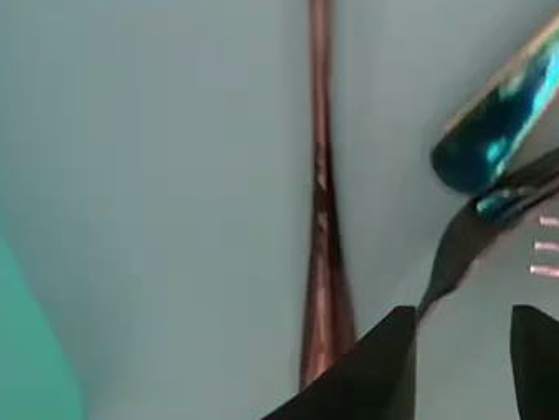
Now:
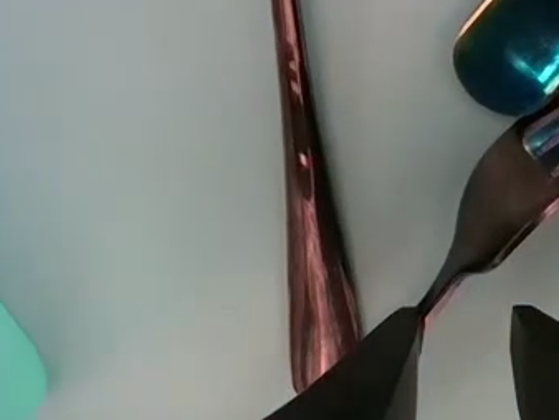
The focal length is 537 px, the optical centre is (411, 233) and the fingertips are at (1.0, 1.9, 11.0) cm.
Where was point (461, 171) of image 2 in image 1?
[434, 234]
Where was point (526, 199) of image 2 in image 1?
[476, 245]
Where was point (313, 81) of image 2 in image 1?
[334, 170]
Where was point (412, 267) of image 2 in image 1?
[397, 300]
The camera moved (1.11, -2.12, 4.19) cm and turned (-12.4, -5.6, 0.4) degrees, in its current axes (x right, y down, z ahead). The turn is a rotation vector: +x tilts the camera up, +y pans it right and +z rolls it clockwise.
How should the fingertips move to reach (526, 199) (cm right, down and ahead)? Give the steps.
Same point in image 1: (476, 245)
Lens distortion: small
Without the rotation = (476, 245) rotated by (12.4, 5.6, -0.4) degrees = (532, 126)
Parallax in y = 126 - 199 = -73 px
Pixels from centre = 126 - 233 = -107 px
Depth = (focal length · move down - pixels from centre · move ahead) / parallax = (537 · (-2.12) - (-107) · 4.19) / (-73) = (-1138.44 - (-448.33)) / (-73) = -690.11 / (-73) = 9.5 cm
Right of the camera = (x - centre x) · depth / focal length = (526 - 411) · 9.5 / 537 = 2.0 cm
Down from the camera = (y - centre y) · depth / focal length = (199 - 233) · 9.5 / 537 = -0.6 cm
From the fingertips = (right, down, depth) - fingertips = (2.0, -0.6, 9.5) - (1.0, 1.9, 11.0) = (1.0, -2.5, -1.5) cm
Is that point where the fingertips would close? no
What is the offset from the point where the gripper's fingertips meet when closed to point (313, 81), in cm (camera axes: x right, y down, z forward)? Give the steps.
Same point in image 1: (334, 170)
Lens distortion: small
Without the rotation = (334, 170) rotated by (12.4, 5.6, -0.4) degrees = (384, 49)
Parallax in x = 384 - 313 = 71 px
Pixels from centre = 384 - 411 = -27 px
Depth = (focal length · move right - pixels from centre · move ahead) / parallax = (537 · 1.11 - (-27) · 4.19) / 71 = (596.07 - (-113.13)) / 71 = 709.2 / 71 = 10.0 cm
Right of the camera = (x - centre x) · depth / focal length = (313 - 411) · 10.0 / 537 = -1.8 cm
Down from the camera = (y - centre y) · depth / focal length = (81 - 233) · 10.0 / 537 = -2.8 cm
From the fingertips = (right, down, depth) - fingertips = (-1.8, -2.8, 10.0) - (1.0, 1.9, 11.0) = (-2.8, -4.7, -1.0) cm
Is that point where the fingertips would close? no
